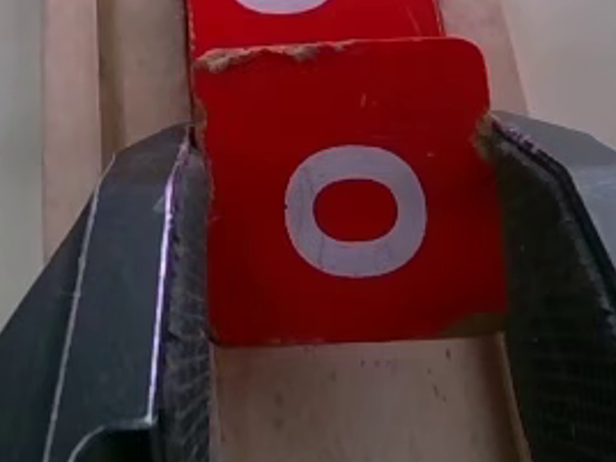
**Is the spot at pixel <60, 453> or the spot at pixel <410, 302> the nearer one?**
The nearer one is the spot at pixel <60, 453>.

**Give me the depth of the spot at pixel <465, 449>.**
Approximately 10.5cm.

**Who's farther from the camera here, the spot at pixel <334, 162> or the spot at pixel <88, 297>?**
Looks like the spot at pixel <334, 162>.

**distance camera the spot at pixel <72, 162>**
The depth is 10.8cm.

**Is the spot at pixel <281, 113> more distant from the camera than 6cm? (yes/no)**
Yes

